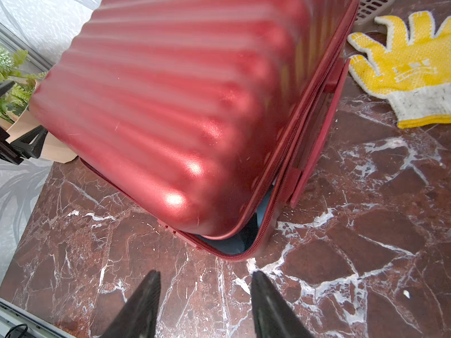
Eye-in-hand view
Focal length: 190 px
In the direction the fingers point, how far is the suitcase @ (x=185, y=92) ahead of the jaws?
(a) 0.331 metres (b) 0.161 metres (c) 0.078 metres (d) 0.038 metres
c

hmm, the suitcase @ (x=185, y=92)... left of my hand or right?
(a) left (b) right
a

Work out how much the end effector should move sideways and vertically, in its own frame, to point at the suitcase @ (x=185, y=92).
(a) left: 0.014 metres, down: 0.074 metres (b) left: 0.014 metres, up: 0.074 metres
b

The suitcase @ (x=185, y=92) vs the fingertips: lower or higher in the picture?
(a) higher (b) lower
a

